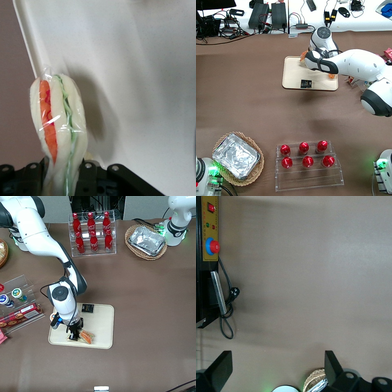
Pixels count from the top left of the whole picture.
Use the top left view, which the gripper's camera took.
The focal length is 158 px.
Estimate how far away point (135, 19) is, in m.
0.144
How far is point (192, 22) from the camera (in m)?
0.131
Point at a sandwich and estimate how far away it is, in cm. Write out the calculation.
Location: (59, 123)
Edge pixels: (38, 136), (86, 129)
Size in pixels = √((86 - 38)² + (136 - 129)²) = 49 px
Real size ≈ 3.8 cm
Depth = focal length × real size / size in pixels = 158 × 3.8 / 49 = 12.3 cm
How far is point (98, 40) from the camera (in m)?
0.164
